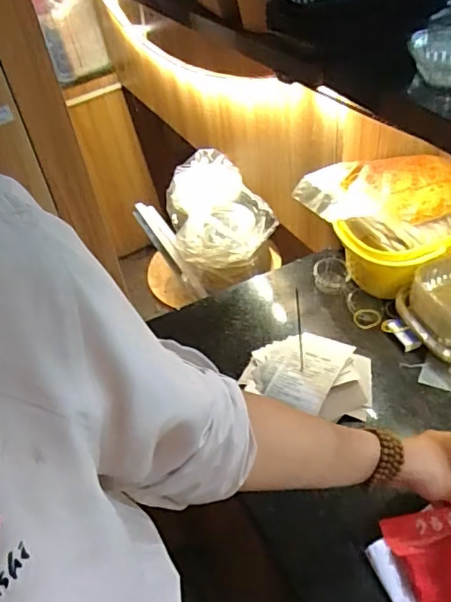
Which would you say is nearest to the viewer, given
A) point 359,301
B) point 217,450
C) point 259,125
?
point 217,450

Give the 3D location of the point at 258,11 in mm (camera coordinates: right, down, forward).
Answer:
(50, -437, 812)

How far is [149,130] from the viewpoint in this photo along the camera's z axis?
181.8 centimetres

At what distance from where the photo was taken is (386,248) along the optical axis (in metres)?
0.797

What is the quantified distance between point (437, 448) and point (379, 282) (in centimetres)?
31.6

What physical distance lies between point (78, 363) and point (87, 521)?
7.2 cm

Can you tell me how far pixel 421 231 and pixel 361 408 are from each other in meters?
0.290

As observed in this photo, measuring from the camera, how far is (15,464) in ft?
0.688

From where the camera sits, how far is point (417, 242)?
803mm

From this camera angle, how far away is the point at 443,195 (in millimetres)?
781

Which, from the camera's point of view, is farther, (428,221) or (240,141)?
(240,141)

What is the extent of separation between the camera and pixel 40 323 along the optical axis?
0.216 m

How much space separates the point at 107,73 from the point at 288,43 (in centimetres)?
93.4

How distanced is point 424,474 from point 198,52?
2.842 ft

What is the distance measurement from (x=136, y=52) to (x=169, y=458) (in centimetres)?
128.3

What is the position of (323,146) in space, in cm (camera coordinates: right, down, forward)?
(15.9, -25.2, 87.6)

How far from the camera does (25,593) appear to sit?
0.687 ft

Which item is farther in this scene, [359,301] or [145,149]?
[145,149]

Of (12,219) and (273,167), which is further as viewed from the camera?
(273,167)

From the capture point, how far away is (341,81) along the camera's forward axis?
723mm

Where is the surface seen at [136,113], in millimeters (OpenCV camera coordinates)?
(-285, -597, 1726)

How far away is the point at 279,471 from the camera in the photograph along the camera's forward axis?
0.471 m

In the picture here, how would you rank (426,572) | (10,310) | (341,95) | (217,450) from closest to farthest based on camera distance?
(10,310), (217,450), (426,572), (341,95)
